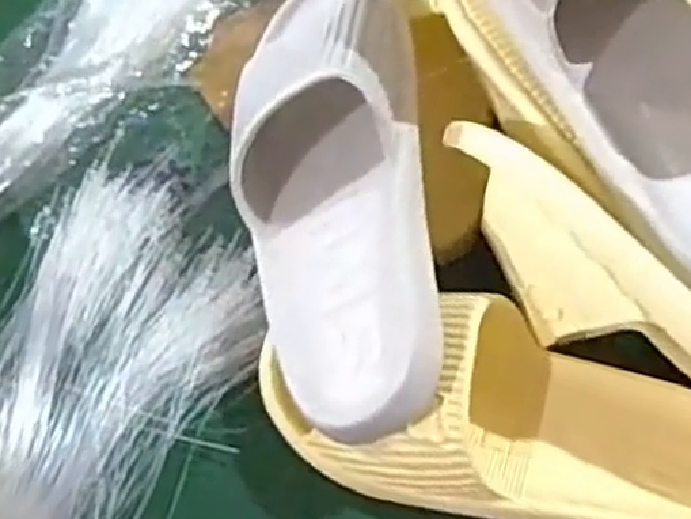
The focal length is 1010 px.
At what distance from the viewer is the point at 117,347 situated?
56.6cm

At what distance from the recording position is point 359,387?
0.487m

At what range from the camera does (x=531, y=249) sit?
492 mm

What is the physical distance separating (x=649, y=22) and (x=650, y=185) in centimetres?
9.8

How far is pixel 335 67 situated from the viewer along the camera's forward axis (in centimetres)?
50.6

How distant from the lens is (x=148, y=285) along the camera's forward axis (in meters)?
0.593

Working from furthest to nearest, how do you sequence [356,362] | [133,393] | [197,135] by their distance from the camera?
[197,135]
[133,393]
[356,362]

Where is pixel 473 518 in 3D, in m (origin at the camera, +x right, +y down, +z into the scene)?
(0.064, 0.130, 0.509)

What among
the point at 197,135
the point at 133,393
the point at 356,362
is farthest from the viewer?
the point at 197,135

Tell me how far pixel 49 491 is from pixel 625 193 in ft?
1.078

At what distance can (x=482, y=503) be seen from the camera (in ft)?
1.646

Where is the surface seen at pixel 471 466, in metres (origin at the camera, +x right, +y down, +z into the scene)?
(0.062, 0.101, 0.495)

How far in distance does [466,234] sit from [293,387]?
14.5 centimetres

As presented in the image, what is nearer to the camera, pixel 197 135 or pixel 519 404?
pixel 519 404

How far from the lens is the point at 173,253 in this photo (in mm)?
610

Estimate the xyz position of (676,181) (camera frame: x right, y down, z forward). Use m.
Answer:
(0.163, -0.038, 0.497)

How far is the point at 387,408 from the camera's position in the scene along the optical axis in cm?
47.6

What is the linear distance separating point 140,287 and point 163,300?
0.059ft

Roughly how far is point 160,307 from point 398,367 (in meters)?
0.170

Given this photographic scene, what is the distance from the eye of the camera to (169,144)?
0.662 metres

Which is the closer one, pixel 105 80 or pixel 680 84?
pixel 680 84

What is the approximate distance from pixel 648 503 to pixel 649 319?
0.307 ft

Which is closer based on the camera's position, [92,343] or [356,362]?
[356,362]
